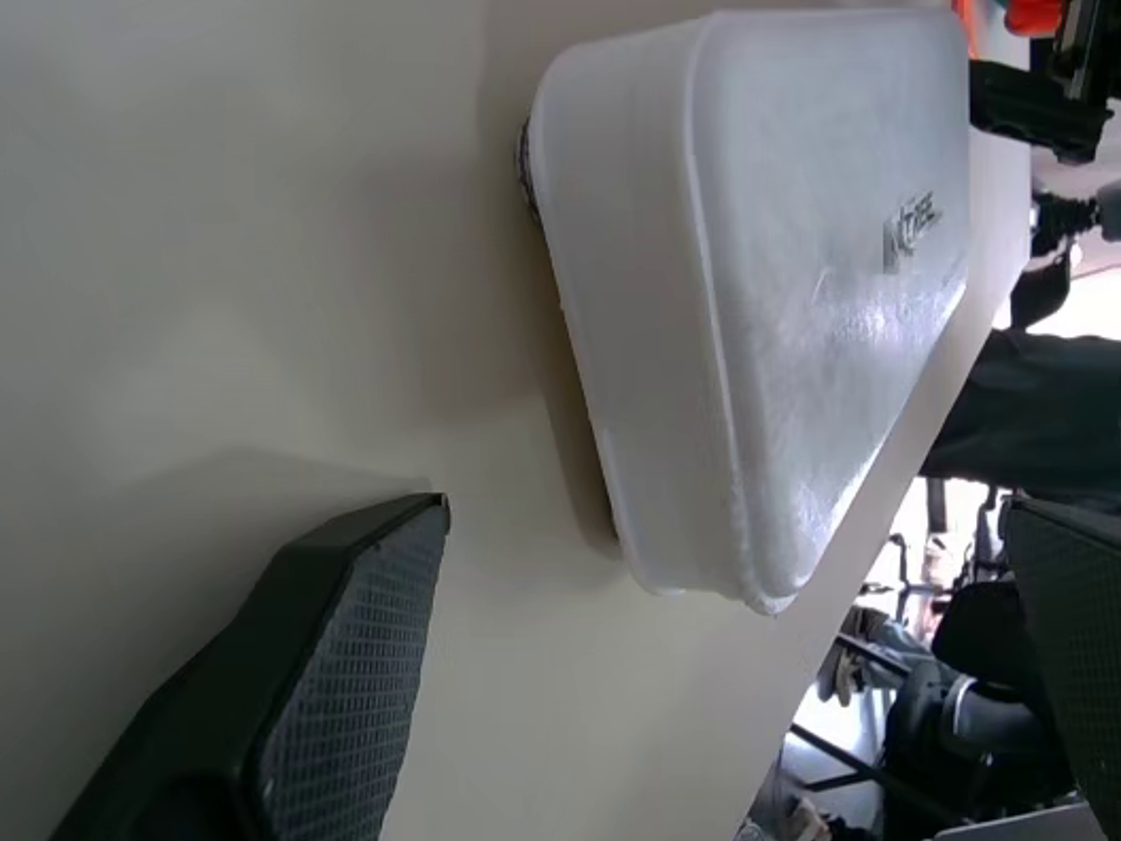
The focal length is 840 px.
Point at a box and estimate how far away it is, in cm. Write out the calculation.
Location: (769, 270)
Opposite edges: (746, 11), (755, 608)
Apparent size = sqrt((755 - 746)**2 + (608 - 11)**2) = 597 px
Real size ~ 7.9 cm
Distance from the camera = focal length * real size / apparent size = 840 * 7.9 / 597 = 11.1 cm
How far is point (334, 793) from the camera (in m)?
0.067
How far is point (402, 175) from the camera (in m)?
0.099
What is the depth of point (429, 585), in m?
0.089
